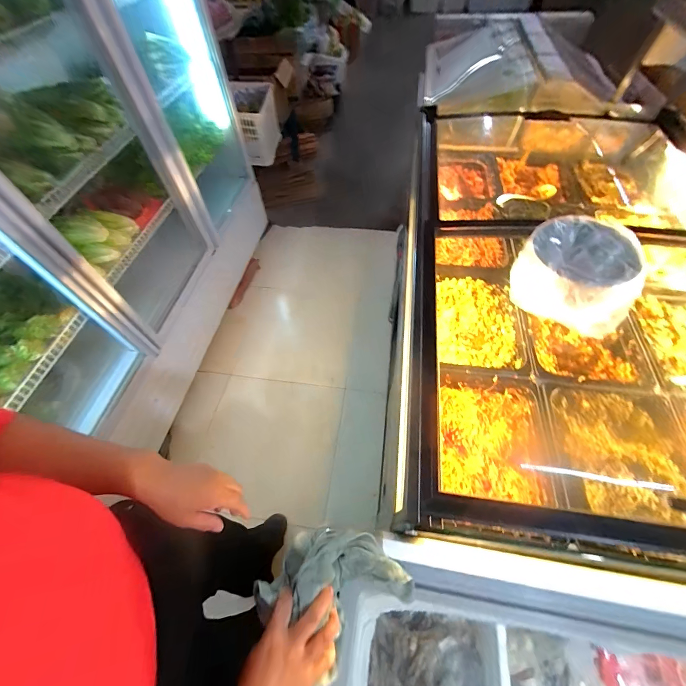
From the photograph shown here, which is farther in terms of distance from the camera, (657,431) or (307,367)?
(307,367)

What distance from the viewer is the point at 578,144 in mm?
1107

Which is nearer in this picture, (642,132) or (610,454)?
(610,454)

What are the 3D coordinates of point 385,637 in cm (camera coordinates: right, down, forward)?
(9.2, 63.7, 67.3)

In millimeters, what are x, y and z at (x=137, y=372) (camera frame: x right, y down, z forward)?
(-789, 114, 1194)

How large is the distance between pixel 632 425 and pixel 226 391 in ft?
4.744

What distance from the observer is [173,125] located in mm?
1407

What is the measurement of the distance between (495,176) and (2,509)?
140.5 centimetres

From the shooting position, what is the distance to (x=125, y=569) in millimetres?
259

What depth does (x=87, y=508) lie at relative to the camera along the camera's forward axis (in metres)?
0.248

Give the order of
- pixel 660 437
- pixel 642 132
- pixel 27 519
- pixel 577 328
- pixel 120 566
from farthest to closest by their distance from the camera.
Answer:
pixel 642 132 → pixel 660 437 → pixel 577 328 → pixel 120 566 → pixel 27 519

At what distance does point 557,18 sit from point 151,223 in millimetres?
1839

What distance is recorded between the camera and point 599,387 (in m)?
0.683

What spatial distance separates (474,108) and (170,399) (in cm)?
160.0

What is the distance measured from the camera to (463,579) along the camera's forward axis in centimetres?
47.5

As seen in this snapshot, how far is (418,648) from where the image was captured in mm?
676

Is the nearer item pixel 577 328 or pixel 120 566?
pixel 120 566

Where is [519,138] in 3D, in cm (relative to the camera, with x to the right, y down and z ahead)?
(62.9, -73.0, 110.8)

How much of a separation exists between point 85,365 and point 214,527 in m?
0.971

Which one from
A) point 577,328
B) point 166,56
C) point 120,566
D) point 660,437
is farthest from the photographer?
point 166,56

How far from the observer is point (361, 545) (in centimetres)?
46.9

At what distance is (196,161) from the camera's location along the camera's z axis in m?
1.512

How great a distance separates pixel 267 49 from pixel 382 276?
1.533 m
